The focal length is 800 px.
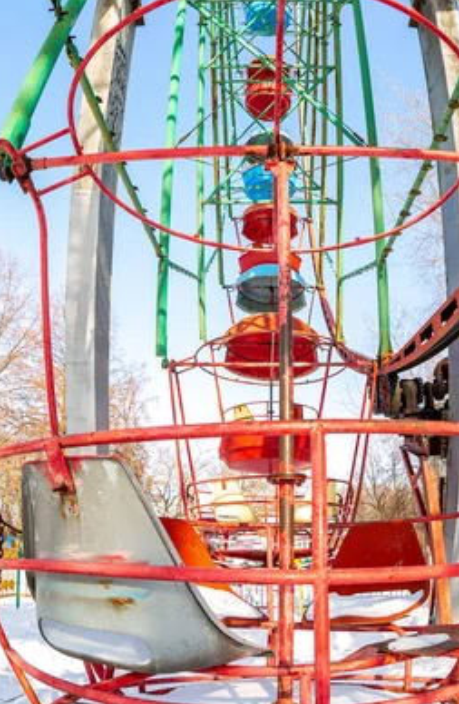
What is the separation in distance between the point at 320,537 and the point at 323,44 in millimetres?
8778

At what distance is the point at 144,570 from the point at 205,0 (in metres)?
7.78

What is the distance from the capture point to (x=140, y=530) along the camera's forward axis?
2.20 m

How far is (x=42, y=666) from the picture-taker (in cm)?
563

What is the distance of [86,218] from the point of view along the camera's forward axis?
310 inches

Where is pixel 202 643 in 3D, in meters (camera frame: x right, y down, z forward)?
(-0.07, 0.81, 2.23)

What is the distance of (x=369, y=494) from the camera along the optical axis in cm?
4295

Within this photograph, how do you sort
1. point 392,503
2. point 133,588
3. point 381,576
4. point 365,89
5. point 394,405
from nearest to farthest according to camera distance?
point 381,576 → point 133,588 → point 394,405 → point 365,89 → point 392,503

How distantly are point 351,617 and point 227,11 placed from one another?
8728 millimetres

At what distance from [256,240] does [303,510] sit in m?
3.23

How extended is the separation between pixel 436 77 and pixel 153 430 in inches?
301

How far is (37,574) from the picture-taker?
2691 millimetres

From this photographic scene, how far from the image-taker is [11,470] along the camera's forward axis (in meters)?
26.3

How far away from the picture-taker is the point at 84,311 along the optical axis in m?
7.85

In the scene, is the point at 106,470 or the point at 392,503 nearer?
the point at 106,470

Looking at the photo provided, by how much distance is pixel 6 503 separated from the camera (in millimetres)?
28104

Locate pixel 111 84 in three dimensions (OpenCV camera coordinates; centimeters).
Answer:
(-123, -280, 835)

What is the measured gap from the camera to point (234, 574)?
1970 mm

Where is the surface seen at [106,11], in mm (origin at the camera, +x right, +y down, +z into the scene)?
(-1350, -3729, 8735)

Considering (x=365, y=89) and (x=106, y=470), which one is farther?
(x=365, y=89)

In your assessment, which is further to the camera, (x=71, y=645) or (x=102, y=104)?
(x=102, y=104)

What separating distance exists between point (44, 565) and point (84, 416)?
546 centimetres

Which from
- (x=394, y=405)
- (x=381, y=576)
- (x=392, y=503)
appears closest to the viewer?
(x=381, y=576)
